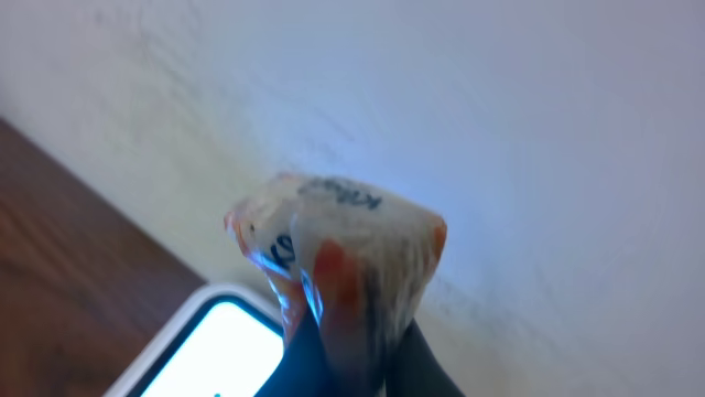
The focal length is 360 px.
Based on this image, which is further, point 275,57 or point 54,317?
point 54,317

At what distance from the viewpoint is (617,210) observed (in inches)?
6.51

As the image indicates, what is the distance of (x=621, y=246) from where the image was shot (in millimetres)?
171

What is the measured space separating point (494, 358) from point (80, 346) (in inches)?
10.31

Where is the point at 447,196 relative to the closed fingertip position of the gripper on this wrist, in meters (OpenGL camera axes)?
(0.053, 0.035, -0.097)

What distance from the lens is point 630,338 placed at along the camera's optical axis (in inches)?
7.47

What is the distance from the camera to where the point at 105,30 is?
0.729 feet

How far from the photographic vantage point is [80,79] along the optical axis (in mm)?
248

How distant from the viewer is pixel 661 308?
0.177 meters

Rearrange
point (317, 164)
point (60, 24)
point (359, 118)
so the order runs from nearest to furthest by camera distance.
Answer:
point (359, 118) → point (317, 164) → point (60, 24)

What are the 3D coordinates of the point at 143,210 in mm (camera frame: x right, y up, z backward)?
(-166, -11, -286)

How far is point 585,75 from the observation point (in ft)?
0.484

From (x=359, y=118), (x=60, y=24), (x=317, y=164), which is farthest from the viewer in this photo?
(x=60, y=24)

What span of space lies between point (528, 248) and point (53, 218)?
0.329m

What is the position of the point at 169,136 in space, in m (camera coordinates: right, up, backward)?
(-0.123, 0.041, -0.242)

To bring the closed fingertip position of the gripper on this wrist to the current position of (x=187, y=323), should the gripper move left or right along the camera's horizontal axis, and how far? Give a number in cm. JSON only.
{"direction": "left", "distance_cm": 8.4}

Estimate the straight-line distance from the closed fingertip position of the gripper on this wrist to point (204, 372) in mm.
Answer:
122

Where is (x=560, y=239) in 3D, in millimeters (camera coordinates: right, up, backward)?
(107, -22, -180)

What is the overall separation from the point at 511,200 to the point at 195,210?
21.4 centimetres

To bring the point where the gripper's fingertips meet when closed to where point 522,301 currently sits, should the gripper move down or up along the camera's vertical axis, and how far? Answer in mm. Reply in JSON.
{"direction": "down", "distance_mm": 25}

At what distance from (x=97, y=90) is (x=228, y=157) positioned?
11.0cm

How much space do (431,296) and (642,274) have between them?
0.108 m

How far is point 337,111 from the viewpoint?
192 millimetres

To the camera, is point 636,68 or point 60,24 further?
point 60,24

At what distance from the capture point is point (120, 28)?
21.7 cm

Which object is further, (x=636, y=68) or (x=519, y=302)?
(x=519, y=302)
